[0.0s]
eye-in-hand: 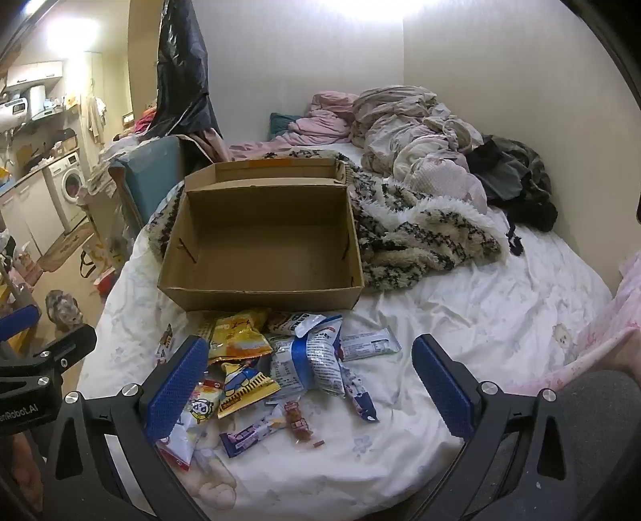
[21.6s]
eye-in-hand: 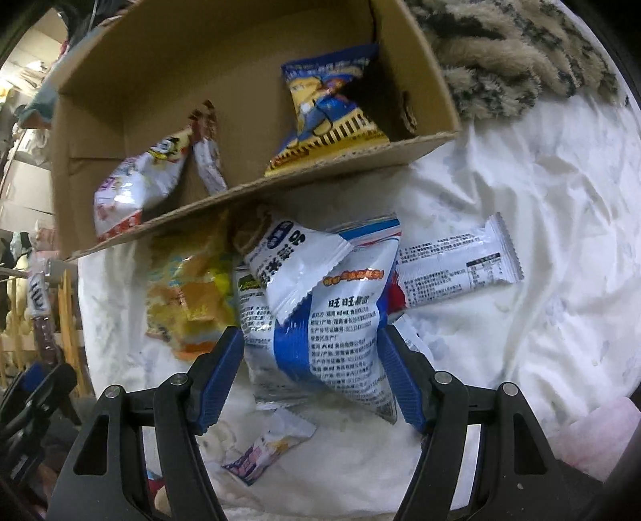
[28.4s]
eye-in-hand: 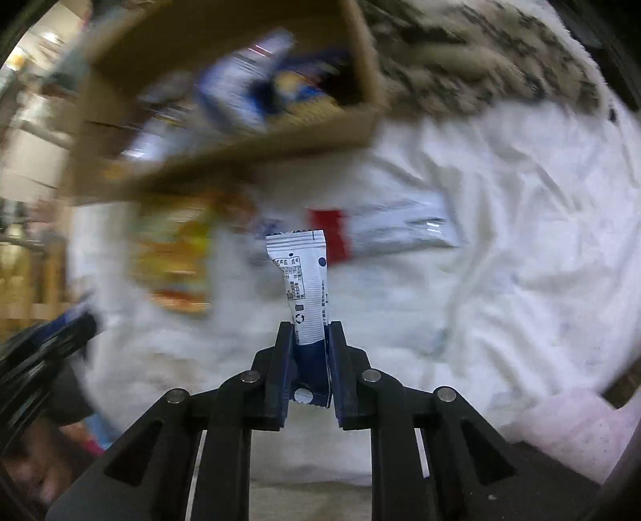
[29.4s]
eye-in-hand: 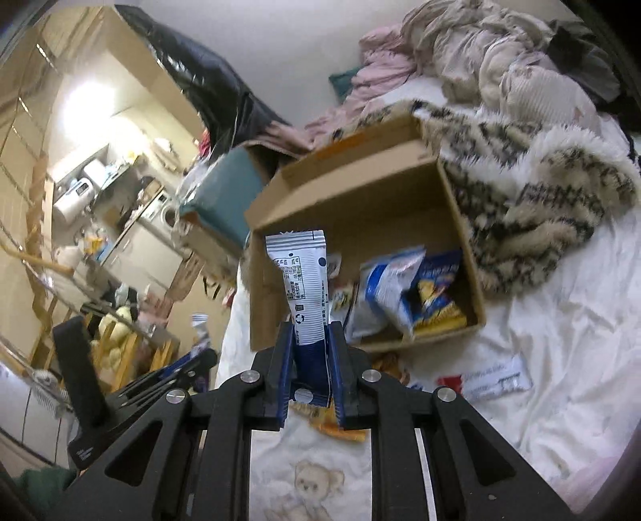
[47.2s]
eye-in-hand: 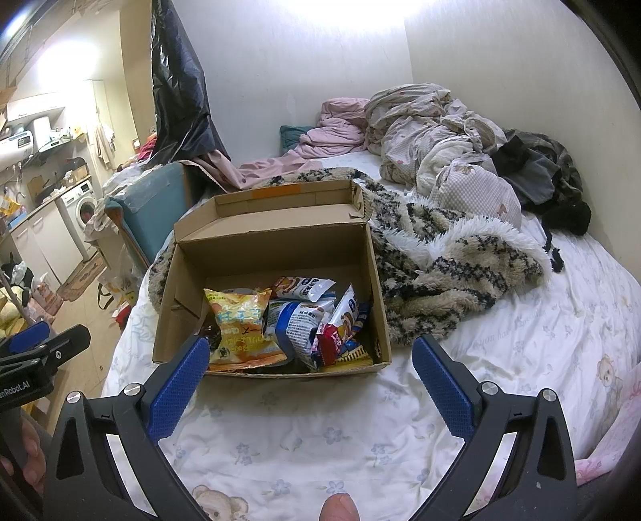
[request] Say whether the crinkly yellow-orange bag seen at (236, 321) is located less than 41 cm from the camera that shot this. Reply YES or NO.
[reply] YES
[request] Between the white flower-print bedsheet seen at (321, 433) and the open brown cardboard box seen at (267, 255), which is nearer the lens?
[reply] white flower-print bedsheet
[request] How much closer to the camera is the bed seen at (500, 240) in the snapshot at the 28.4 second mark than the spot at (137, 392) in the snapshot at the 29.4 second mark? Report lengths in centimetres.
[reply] 4.2
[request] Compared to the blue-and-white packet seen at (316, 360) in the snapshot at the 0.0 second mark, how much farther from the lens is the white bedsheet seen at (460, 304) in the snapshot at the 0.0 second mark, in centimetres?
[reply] 9.9
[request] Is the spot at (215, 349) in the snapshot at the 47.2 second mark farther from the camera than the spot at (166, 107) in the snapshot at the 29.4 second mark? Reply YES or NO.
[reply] NO
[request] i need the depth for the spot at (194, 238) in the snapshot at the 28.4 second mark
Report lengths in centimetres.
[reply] 17.7
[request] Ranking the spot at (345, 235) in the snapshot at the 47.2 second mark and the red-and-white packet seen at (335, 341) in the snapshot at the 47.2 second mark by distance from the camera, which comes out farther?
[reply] spot at (345, 235) in the snapshot at the 47.2 second mark
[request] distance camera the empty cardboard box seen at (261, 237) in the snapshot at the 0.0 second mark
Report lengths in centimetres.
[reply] 45.8
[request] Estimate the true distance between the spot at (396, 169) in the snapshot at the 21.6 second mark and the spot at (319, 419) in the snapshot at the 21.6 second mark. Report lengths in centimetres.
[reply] 17.4
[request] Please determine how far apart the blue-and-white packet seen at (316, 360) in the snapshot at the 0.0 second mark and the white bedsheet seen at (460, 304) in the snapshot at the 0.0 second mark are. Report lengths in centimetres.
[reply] 26.6
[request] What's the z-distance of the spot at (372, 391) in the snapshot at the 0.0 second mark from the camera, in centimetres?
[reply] 26.7
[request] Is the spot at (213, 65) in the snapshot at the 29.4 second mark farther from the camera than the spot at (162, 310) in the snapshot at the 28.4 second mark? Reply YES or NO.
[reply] YES
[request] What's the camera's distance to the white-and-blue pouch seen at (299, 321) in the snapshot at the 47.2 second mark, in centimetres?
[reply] 29.0
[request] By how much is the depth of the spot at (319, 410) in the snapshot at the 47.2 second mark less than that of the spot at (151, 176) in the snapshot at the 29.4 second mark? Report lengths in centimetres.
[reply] 229.4
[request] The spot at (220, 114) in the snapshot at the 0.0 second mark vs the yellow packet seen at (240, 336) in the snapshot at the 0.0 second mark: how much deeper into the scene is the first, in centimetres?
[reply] 116.0
